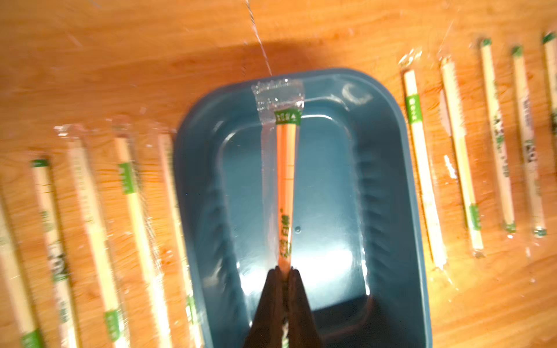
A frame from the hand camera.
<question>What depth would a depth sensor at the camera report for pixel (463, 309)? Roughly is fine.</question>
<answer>225 mm</answer>
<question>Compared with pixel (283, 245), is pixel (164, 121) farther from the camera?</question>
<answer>yes</answer>
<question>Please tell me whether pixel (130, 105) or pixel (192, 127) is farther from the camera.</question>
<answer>pixel (130, 105)</answer>
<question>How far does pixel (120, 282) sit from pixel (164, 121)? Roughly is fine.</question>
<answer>153 mm</answer>
